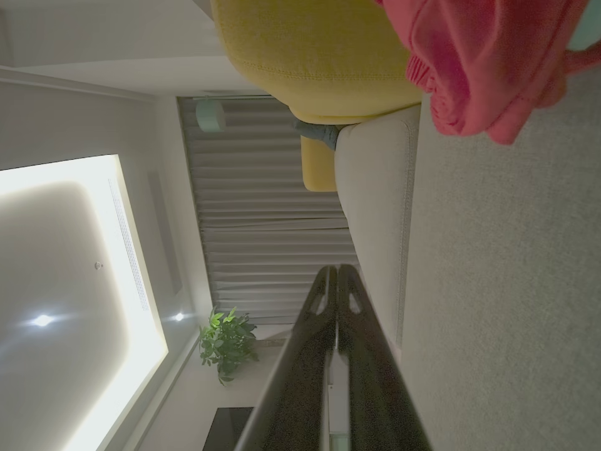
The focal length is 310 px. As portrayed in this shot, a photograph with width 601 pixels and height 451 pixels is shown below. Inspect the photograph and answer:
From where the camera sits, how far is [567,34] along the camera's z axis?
9.1 centimetres

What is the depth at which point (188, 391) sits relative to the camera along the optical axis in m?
3.323

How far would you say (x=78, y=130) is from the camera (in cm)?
264.1

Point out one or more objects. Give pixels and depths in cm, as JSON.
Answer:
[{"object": "garment", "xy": [478, 56], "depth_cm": 9.5}]

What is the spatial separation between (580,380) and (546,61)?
0.139 meters

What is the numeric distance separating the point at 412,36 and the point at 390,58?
0.425 m

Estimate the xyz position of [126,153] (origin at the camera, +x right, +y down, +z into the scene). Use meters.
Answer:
(-1.682, -0.697, 3.246)

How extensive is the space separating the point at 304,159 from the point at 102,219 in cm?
179.7

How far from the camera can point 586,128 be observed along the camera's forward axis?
0.123 meters

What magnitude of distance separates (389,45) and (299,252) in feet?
11.945

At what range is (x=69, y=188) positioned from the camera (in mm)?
2468

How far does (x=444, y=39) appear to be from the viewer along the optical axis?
0.106 meters

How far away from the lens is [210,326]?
12.213 ft

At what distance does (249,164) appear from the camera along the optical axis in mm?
3818

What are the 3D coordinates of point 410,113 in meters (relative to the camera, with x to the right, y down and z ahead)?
(0.218, -0.223, 0.609)

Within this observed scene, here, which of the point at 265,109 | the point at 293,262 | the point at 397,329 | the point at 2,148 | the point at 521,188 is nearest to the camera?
the point at 521,188

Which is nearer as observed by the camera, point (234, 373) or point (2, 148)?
point (2, 148)

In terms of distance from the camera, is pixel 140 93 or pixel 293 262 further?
pixel 293 262
